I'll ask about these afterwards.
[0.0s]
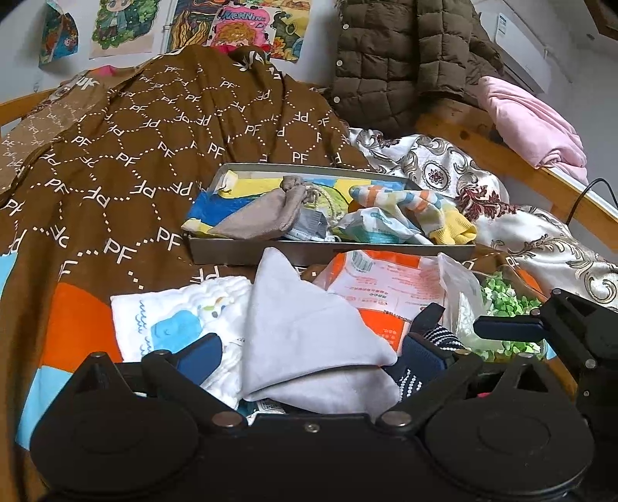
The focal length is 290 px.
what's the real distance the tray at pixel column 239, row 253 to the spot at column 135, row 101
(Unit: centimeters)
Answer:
Approximately 42.1 centimetres.
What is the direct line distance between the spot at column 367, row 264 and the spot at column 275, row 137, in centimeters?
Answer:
Approximately 39.5 centimetres.
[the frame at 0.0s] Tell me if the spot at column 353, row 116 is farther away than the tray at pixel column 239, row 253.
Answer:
Yes.
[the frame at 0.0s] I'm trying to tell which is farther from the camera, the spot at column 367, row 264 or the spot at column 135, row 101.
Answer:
The spot at column 135, row 101.
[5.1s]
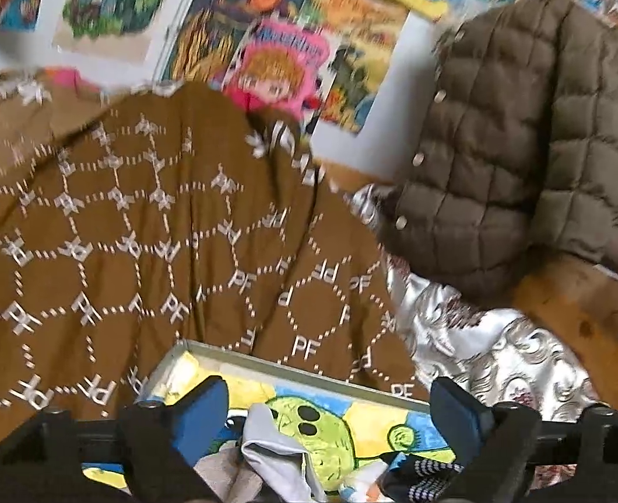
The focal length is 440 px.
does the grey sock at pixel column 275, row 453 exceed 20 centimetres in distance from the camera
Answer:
Yes.
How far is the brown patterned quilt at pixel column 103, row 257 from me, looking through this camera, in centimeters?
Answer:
Approximately 43.9 centimetres.
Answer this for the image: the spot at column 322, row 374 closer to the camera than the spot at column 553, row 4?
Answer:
Yes.
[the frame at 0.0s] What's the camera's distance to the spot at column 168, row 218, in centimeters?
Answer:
Approximately 32.0 centimetres.
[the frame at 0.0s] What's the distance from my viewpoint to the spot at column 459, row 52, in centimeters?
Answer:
Approximately 53.1 centimetres.
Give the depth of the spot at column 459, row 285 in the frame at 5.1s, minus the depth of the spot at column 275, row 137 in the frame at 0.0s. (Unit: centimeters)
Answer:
23.3 centimetres.
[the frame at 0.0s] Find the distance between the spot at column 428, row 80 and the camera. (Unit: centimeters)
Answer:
Approximately 60.0 centimetres.
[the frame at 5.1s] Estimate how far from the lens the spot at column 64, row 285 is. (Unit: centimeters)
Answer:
Approximately 38.2 centimetres.
